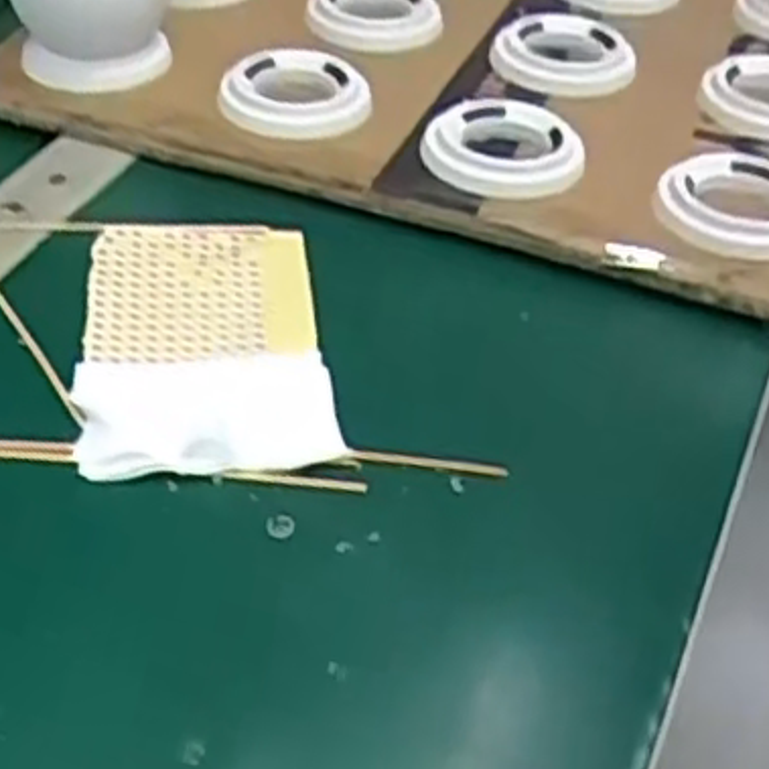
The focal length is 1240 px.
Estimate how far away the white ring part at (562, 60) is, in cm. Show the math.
Opposite edges: (489, 49), (636, 60)
Actual span: about 7.6 cm
Span in pixels = sqrt((636 - 489)^2 + (60 - 49)^2) = 147 px
Depth = focal length * actual span / span in pixels = 1240 * 7.6 / 147 = 64.1 cm
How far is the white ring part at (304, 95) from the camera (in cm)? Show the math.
Opposite edges: (217, 94), (372, 94)
Actual span: about 7.4 cm
Span in pixels = 372 - 217 = 155 px
Depth = focal length * actual span / span in pixels = 1240 * 7.4 / 155 = 59.2 cm
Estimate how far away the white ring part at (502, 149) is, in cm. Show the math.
Opposite edges: (418, 146), (585, 157)
Actual span: about 7.6 cm
Span in pixels = sqrt((585 - 418)^2 + (157 - 146)^2) = 167 px
Depth = focal length * actual span / span in pixels = 1240 * 7.6 / 167 = 56.4 cm
